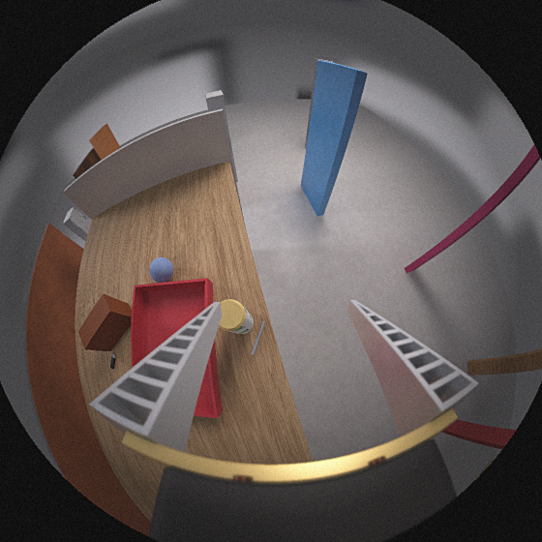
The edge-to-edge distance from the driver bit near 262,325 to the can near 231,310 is 0.6 in.
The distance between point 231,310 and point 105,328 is 14.4 in.
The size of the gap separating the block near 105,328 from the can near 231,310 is 11.1 in.
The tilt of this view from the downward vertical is 22 deg.
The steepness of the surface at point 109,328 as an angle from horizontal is 90 deg.
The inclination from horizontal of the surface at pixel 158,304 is 0 deg.
